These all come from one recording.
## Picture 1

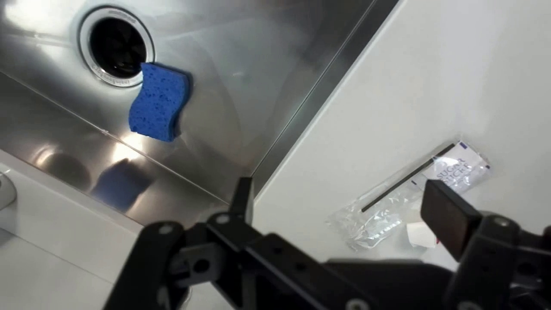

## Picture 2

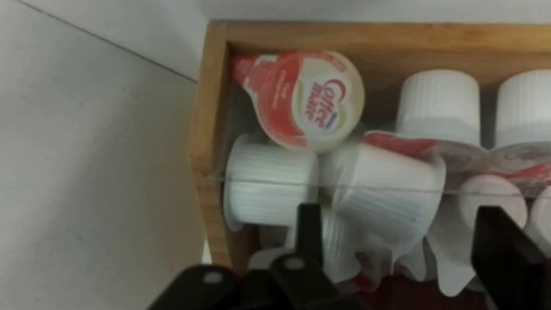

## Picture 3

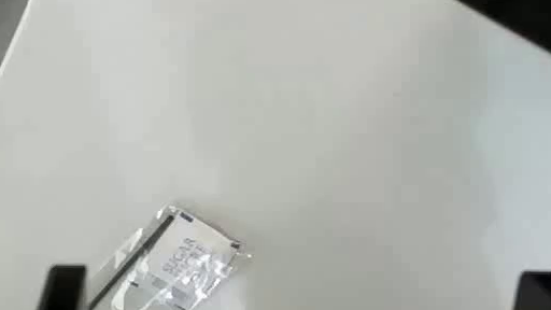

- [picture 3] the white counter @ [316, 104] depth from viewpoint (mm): 452
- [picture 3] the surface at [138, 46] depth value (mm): 423
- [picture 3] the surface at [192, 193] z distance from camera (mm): 466
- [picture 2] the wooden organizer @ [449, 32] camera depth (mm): 155
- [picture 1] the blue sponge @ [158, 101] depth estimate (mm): 487
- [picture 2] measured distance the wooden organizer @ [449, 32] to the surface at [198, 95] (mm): 78
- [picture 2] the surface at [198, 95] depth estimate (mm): 161
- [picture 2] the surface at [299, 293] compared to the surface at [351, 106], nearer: surface at [299, 293]
